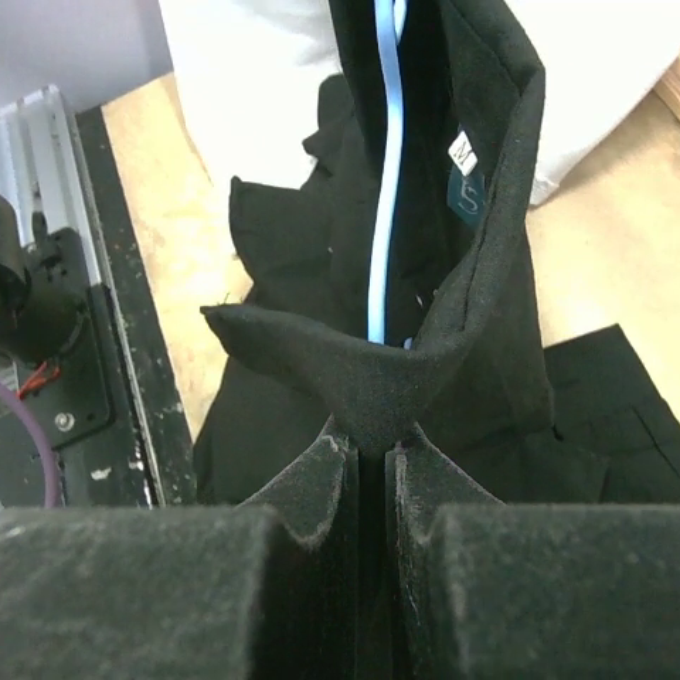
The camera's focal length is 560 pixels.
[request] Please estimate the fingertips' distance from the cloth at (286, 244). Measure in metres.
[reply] 0.27 metres.
